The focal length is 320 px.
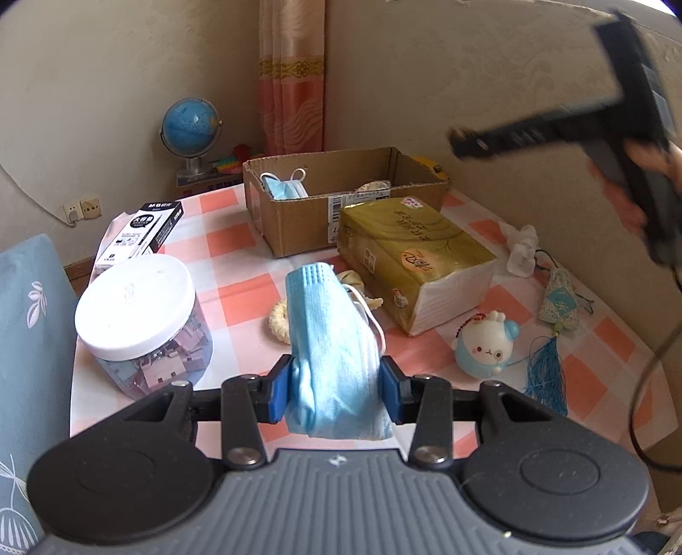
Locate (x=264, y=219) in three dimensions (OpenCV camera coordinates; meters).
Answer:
(-0.078, -0.073, 0.332)

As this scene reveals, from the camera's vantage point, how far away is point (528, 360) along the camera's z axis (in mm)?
240

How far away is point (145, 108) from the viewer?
88.2cm

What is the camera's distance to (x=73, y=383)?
7.83 inches

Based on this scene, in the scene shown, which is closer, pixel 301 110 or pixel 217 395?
pixel 217 395

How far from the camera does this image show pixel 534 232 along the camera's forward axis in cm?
33.6

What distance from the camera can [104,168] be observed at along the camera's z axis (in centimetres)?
92.6

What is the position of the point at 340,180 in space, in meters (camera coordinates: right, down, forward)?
(0.005, -0.156, 0.450)

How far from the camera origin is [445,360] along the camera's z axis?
0.803ft

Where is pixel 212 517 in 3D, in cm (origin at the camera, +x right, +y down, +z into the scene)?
(-2.2, 4.0, 4.1)

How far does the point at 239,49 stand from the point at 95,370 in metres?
1.21

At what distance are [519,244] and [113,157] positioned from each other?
1308 mm

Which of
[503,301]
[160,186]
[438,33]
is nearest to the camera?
[503,301]

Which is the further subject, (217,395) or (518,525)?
(217,395)

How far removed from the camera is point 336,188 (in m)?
0.46

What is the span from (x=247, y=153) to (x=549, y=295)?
1139 mm

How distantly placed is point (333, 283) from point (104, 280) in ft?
0.62

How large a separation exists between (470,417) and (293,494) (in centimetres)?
6.8

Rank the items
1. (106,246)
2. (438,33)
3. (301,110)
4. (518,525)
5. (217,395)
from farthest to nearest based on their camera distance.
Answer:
1. (301,110)
2. (438,33)
3. (106,246)
4. (217,395)
5. (518,525)

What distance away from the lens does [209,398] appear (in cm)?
9.1

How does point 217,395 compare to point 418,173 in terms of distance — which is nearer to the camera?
point 217,395

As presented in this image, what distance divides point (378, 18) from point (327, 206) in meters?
0.56

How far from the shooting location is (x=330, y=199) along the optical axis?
1.024ft
